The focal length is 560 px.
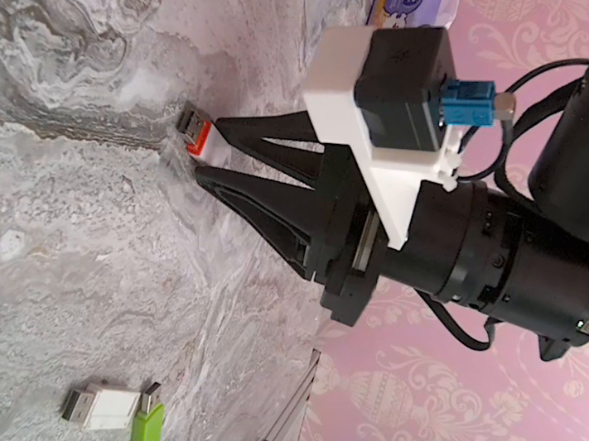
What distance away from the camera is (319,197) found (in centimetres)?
25.5

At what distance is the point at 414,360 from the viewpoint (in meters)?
0.814

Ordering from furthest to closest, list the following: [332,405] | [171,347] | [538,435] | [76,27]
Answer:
[332,405] > [538,435] > [171,347] > [76,27]

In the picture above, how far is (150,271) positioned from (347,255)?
0.099 meters

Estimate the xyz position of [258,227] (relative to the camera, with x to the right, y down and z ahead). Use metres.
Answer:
(-0.019, 0.004, 0.293)

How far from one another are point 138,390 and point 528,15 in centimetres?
63.1

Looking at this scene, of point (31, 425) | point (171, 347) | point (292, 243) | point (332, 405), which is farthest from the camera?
point (332, 405)

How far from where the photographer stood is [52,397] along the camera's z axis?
0.229 meters

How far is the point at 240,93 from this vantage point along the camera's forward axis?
1.042ft

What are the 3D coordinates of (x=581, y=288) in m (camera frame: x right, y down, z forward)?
(0.131, 0.029, 0.254)

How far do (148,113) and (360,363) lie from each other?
2.201ft

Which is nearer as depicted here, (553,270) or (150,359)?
(553,270)

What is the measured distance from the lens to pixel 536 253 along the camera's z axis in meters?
0.255

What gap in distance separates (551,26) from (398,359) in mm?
465

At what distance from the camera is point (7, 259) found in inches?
7.21

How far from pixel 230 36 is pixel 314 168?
0.080 metres

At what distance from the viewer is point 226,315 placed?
0.403m

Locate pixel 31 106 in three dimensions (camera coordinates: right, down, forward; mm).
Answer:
(-82, -34, 174)

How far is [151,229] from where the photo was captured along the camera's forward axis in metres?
0.267

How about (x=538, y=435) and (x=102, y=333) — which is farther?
(x=538, y=435)

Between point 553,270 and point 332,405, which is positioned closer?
point 553,270

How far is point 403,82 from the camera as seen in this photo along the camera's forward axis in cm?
18.2

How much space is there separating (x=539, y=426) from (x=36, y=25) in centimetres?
80.1
